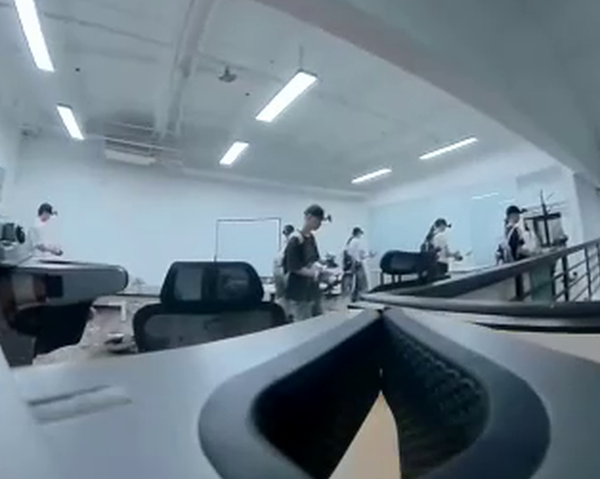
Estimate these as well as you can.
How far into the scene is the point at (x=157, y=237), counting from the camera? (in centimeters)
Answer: 564.9 cm.
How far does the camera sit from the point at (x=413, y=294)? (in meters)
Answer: 1.109 m.
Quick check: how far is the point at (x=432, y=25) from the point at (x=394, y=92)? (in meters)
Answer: 2.949 m.
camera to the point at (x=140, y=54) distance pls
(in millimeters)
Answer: 3152 mm.
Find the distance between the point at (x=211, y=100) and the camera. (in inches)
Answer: 171.3 in.
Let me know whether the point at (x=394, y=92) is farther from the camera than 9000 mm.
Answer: Nope.
